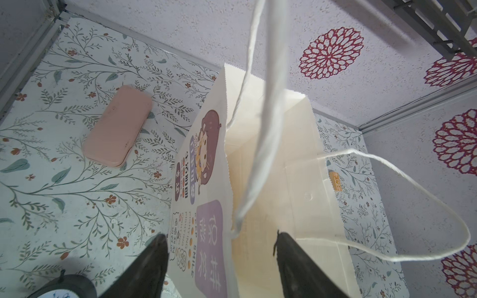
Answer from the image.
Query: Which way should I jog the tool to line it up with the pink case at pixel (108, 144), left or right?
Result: left
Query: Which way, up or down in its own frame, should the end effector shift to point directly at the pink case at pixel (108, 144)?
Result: down
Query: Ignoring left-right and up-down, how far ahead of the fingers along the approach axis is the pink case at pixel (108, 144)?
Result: 225mm
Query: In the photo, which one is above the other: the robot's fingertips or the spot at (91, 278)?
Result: the robot's fingertips
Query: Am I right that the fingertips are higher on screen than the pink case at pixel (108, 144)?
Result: no
